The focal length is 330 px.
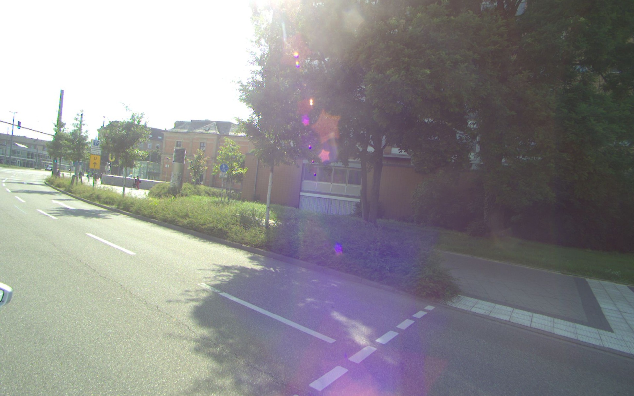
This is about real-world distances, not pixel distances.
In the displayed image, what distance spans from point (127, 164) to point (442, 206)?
2040cm

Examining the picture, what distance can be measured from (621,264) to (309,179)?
73.6 ft

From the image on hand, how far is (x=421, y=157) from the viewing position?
1184cm

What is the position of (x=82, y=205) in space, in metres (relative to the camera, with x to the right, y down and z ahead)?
(-12.08, -0.07, 16.69)

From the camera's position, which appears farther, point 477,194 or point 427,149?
point 477,194

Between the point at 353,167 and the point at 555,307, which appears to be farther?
the point at 353,167

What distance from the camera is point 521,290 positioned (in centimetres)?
760

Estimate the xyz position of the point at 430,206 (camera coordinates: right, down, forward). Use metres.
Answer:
(8.31, -0.06, 24.12)

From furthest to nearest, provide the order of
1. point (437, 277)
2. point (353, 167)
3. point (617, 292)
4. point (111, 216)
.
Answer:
point (353, 167) → point (111, 216) → point (617, 292) → point (437, 277)

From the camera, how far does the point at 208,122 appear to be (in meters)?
65.5

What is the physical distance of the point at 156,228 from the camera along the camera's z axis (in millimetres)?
11569

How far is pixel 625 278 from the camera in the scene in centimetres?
980

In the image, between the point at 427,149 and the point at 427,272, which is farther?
the point at 427,149

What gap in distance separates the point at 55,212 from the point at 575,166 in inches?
742

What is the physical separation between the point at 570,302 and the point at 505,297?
143 centimetres

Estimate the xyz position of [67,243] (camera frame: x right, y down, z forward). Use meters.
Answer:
(-5.55, 0.78, 7.22)

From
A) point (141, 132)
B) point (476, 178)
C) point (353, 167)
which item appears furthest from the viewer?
point (353, 167)

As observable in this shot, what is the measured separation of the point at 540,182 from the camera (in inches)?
454

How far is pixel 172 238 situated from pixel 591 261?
15.0 m

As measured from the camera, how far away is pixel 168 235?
10162 millimetres

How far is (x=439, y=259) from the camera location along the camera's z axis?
20.8ft

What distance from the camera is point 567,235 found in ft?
59.5

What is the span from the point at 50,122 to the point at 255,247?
35646mm
